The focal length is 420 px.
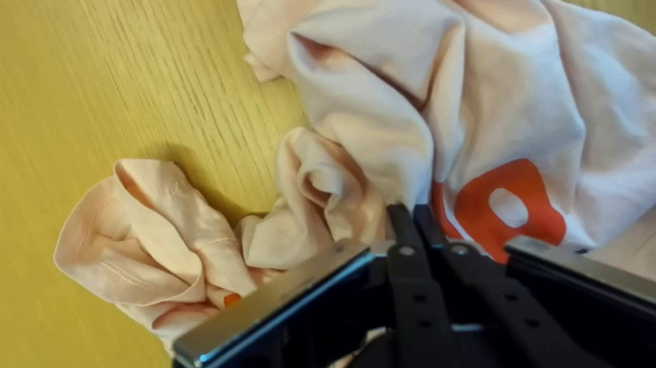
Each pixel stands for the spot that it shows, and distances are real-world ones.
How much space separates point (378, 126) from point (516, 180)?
7.0 cm

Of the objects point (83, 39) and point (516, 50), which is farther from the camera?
point (83, 39)

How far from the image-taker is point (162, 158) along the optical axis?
259 millimetres

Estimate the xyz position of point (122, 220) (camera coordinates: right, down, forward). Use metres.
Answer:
(-0.125, 0.022, 0.258)

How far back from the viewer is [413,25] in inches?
6.71

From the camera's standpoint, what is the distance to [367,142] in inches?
6.88

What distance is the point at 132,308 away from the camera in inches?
9.09

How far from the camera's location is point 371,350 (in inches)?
3.56

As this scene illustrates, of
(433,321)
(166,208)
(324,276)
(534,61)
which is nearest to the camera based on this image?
(433,321)

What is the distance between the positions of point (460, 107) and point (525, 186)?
47mm

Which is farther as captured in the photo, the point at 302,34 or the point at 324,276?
the point at 302,34

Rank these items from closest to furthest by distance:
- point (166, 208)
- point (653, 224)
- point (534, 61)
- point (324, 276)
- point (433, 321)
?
point (433, 321), point (324, 276), point (534, 61), point (653, 224), point (166, 208)

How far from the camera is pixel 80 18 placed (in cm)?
25.0

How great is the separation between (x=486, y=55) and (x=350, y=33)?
0.06 metres

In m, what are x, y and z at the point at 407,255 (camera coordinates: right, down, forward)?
(0.024, 0.021, 0.125)

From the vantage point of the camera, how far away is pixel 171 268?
0.783 ft

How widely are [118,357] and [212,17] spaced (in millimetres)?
244

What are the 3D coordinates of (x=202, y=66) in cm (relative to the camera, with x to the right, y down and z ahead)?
(-7.0, -6.6, 23.9)

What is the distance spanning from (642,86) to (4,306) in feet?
1.39

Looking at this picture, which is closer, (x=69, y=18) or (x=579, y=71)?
(x=579, y=71)

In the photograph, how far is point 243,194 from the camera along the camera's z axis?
0.828ft

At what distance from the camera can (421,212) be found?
156 mm

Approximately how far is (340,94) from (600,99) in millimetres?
114
